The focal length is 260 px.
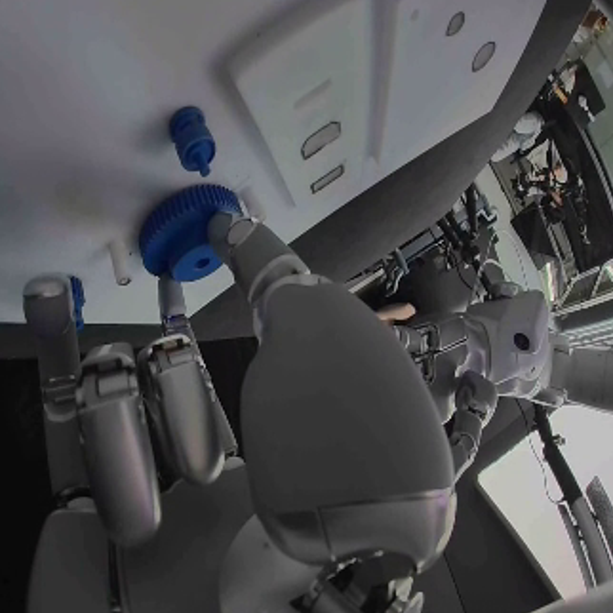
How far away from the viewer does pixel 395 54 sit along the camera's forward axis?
0.096 metres

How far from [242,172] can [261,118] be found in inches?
1.39

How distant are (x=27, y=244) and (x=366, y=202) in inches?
11.27

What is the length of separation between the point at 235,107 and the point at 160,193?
0.046 m

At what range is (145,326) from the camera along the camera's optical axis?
0.223m

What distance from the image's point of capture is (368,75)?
0.341ft

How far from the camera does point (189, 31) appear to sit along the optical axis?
53 mm

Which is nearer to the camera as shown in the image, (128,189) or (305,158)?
(128,189)

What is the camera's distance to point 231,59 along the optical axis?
69 millimetres

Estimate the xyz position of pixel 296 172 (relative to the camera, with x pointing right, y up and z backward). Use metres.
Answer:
(-0.004, 0.061, -0.139)

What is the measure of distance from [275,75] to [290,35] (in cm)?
1.3

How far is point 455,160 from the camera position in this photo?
311 mm

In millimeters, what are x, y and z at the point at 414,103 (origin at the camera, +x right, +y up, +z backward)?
(73, 100, -140)

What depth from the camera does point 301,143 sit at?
4.72 inches

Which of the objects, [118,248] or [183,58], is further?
[118,248]

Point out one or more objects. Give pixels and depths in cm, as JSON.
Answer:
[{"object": "small blue peg", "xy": [191, 138], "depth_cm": 7.4}]

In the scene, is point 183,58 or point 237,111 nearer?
point 183,58

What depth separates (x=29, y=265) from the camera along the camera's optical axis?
0.233 feet
